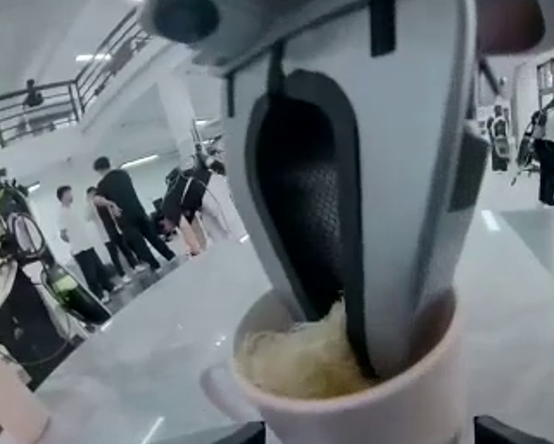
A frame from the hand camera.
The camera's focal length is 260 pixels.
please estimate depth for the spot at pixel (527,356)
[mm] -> About 98 millimetres.
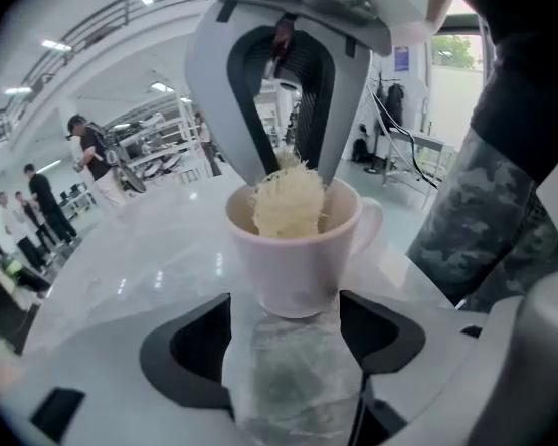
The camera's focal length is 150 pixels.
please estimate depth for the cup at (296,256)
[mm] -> About 74 millimetres.
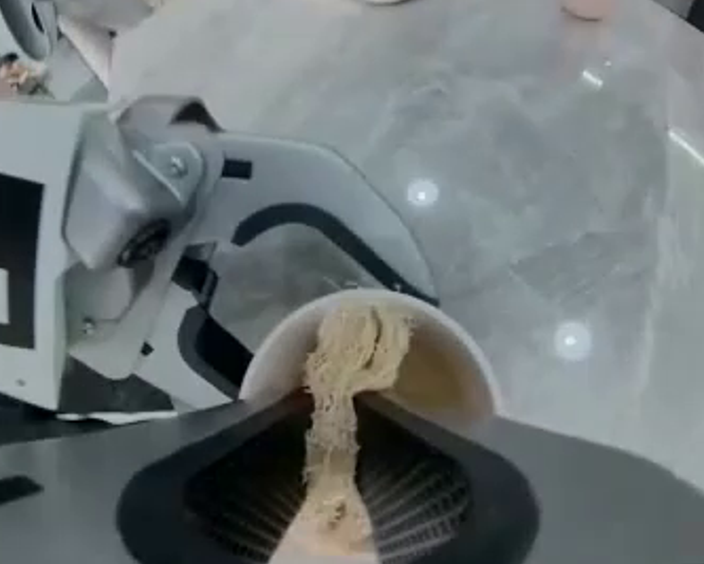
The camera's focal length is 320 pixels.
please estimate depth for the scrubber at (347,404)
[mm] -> About 109 millimetres.
